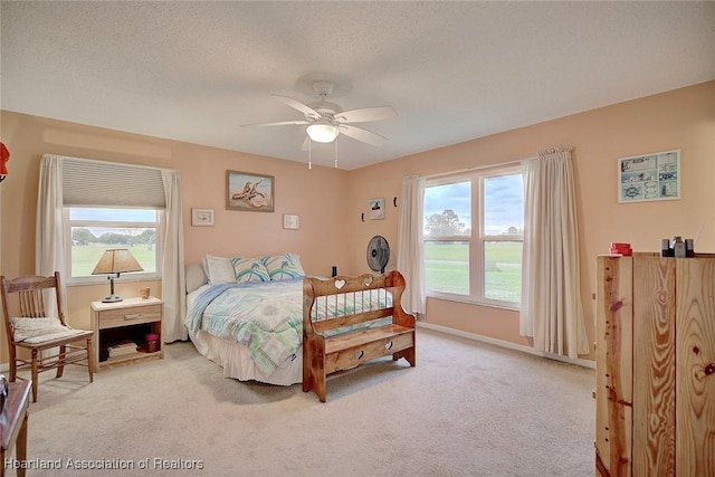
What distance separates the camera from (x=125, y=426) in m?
2.18

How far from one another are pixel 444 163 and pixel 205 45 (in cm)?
314

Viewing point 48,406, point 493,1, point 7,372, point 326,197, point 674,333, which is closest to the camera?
point 674,333

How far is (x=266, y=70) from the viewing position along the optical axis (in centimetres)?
239

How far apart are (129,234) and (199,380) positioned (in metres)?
2.04

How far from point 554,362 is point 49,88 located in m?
5.07

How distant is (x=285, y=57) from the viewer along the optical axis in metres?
2.20

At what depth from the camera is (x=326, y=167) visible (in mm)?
5566

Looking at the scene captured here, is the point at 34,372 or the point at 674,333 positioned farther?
the point at 34,372

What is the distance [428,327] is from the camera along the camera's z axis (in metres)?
4.55

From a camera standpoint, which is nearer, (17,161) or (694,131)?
(694,131)

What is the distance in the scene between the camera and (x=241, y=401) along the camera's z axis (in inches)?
99.2

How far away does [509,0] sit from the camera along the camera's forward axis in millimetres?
1685

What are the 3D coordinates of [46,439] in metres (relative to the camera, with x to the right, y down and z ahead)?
(-1.90, 1.23, 2.03)

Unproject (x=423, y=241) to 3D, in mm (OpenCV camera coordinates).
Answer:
(918, 46, 4594)

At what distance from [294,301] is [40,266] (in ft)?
8.09

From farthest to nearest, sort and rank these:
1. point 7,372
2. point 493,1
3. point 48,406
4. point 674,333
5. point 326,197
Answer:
point 326,197 → point 7,372 → point 48,406 → point 493,1 → point 674,333

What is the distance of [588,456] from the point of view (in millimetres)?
1873

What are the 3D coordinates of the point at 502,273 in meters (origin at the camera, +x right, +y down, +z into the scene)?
(1.70, 0.41, 3.90)

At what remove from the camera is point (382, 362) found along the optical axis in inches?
131

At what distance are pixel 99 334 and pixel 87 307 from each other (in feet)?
1.23

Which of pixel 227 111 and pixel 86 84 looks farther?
pixel 227 111

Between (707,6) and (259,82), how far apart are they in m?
2.71
